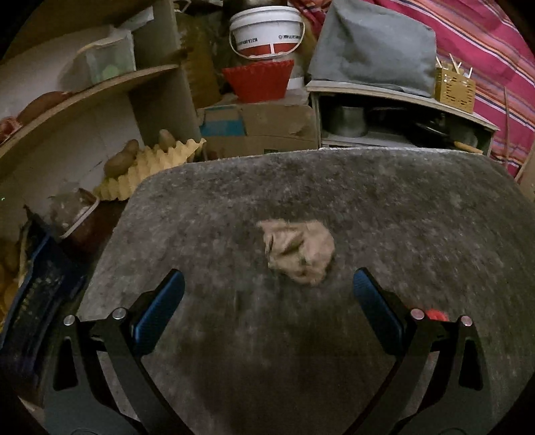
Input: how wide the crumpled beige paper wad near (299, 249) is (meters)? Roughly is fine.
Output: Around 0.05m across.
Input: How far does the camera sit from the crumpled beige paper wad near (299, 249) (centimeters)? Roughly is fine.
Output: Depth: 13cm.
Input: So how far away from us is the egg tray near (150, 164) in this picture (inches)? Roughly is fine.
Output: Roughly 20in from the viewpoint.
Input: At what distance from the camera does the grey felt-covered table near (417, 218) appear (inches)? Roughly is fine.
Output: Somewhere near 7in.
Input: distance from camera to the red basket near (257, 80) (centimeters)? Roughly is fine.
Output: The red basket near (257, 80) sits about 52cm away.
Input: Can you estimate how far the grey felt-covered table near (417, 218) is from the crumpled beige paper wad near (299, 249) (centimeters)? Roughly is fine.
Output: Estimated: 14cm.
